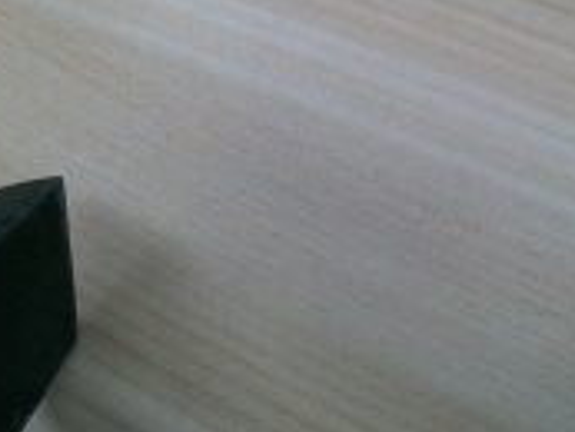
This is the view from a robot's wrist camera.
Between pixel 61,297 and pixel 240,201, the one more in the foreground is pixel 61,297.
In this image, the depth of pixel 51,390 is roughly 0.101 m.
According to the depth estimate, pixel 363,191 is 0.109 m from the camera.
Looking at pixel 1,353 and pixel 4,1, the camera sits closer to pixel 1,353.
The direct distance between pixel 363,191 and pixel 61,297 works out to 0.047 m.
